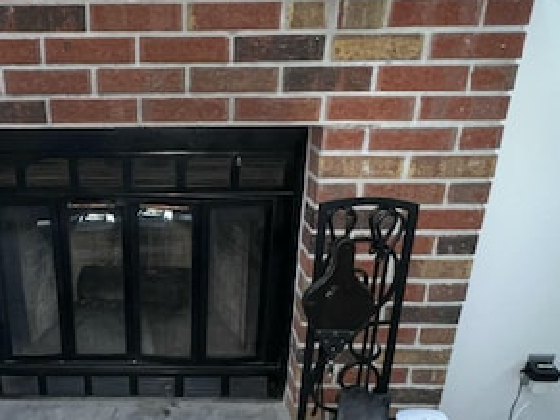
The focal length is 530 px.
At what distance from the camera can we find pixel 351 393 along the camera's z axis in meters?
1.37

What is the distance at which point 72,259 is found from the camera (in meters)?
1.41

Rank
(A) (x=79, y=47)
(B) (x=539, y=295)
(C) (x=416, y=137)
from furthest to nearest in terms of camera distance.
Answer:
(B) (x=539, y=295) → (C) (x=416, y=137) → (A) (x=79, y=47)

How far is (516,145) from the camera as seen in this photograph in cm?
156

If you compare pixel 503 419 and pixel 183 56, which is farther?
pixel 503 419

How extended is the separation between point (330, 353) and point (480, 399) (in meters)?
0.73

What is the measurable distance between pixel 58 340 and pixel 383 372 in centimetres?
91

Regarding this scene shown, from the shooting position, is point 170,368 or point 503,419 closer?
point 170,368

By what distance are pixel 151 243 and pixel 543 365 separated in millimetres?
1235

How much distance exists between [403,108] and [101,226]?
818 millimetres

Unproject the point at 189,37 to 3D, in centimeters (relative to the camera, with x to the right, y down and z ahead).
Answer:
(-21, -38, 115)

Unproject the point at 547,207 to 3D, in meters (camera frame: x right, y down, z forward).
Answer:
(0.70, 0.00, 1.64)

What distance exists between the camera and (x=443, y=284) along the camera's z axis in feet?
4.74

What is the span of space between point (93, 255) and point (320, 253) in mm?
637

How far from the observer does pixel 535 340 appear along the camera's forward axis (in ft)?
5.81

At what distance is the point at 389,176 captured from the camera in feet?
4.37

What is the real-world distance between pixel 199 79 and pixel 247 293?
0.65 meters

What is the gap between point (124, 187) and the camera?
53.1 inches

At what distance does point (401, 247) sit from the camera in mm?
1336

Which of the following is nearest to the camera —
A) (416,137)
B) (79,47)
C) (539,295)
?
(79,47)

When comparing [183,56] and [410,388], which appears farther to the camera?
[410,388]

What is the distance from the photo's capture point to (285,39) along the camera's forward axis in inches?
46.6

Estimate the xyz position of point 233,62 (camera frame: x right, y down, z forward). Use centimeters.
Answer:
(-11, -33, 118)
